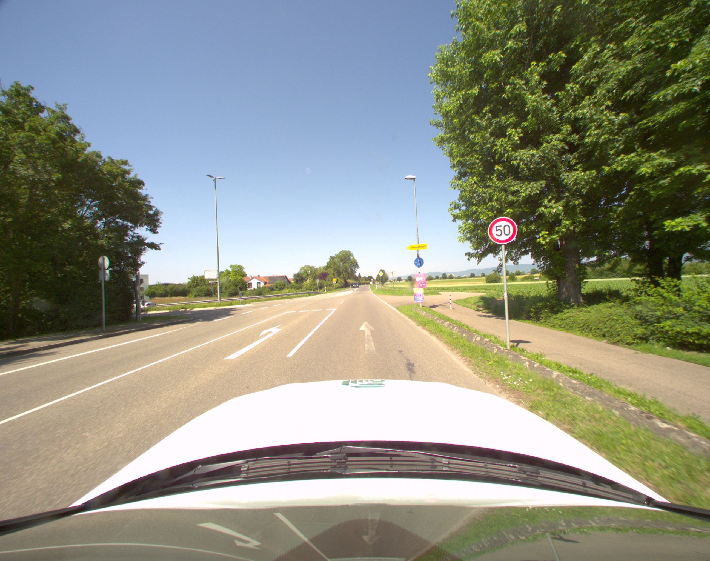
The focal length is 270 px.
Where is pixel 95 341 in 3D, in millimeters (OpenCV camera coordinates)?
(-10034, 2332, 10088)

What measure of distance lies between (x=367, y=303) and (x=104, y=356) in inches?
562

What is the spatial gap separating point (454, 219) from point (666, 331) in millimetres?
8404

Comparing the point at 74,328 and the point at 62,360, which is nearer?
the point at 62,360

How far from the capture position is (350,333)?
781cm

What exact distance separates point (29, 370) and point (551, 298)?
646 inches

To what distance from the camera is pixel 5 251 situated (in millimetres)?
10353

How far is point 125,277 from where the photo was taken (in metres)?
16.4

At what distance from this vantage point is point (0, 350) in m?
8.49

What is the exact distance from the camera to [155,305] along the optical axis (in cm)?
2702

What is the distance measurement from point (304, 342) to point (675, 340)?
899 centimetres

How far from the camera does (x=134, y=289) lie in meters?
16.6

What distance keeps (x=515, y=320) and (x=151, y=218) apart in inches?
920

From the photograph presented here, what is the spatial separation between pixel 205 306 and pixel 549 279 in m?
27.3

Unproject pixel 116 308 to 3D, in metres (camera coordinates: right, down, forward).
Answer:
(-13.60, 1.65, 14.84)

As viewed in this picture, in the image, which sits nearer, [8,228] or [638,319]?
[638,319]

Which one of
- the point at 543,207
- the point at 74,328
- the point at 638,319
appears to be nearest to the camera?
the point at 638,319

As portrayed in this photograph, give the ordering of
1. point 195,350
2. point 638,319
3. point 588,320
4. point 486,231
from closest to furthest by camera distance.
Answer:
point 486,231 → point 195,350 → point 638,319 → point 588,320

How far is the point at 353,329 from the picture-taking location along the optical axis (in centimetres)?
843

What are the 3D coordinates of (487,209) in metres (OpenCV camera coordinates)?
(4.87, -2.60, 10.09)

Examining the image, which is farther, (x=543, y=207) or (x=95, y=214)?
(x=95, y=214)

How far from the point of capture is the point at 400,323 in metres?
9.36

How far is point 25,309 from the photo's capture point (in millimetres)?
12089
